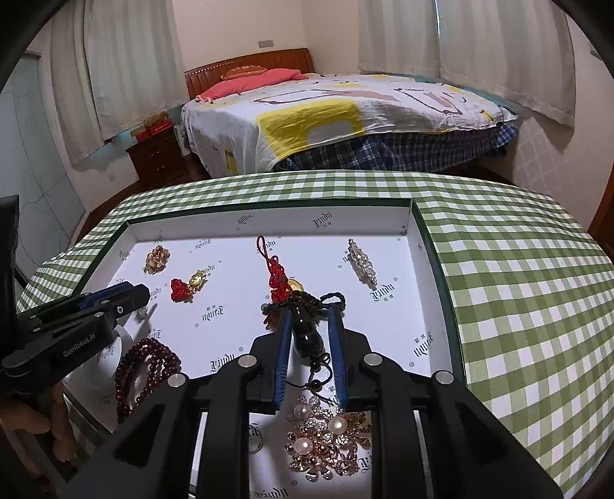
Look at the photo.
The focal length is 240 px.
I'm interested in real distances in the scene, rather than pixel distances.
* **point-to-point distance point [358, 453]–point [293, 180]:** 33 cm
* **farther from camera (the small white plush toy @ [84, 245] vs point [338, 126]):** small white plush toy not found
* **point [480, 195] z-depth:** 26 cm
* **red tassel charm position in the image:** [276, 276]
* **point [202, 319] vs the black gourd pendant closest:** the black gourd pendant
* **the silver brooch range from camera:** 17 cm
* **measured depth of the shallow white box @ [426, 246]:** 15 cm
